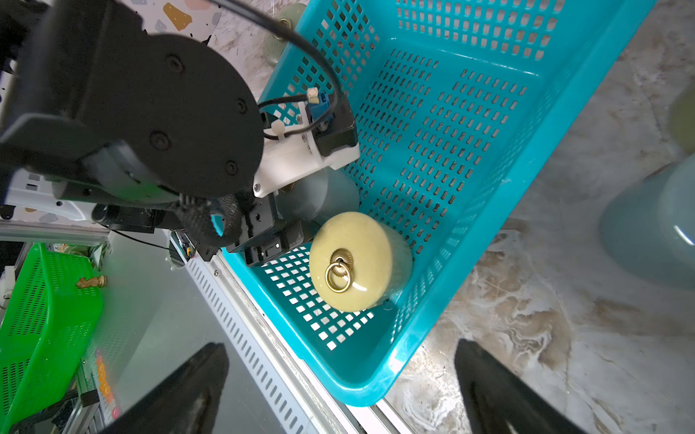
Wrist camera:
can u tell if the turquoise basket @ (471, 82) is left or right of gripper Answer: Right
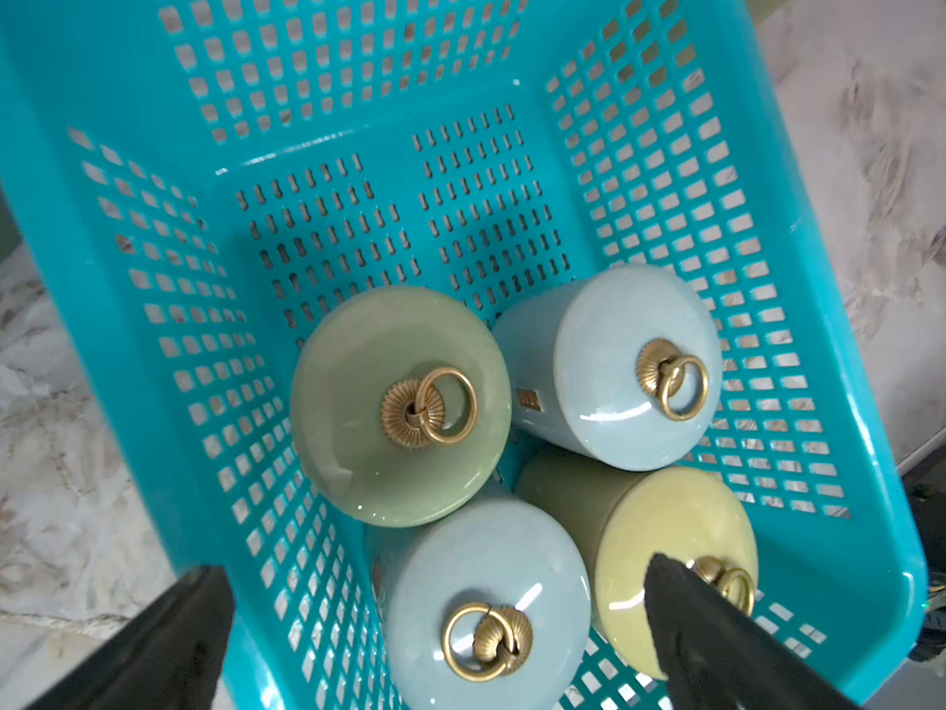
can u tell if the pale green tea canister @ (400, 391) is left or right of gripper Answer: Left
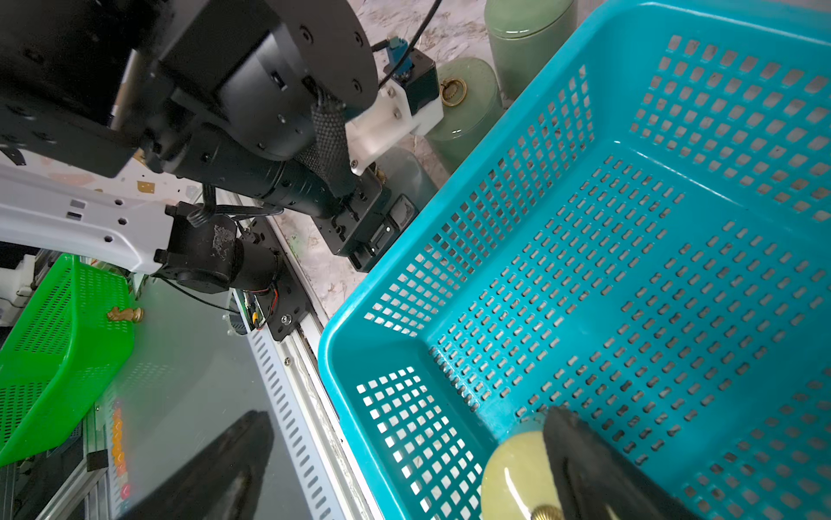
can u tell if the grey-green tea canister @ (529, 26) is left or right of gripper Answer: Right
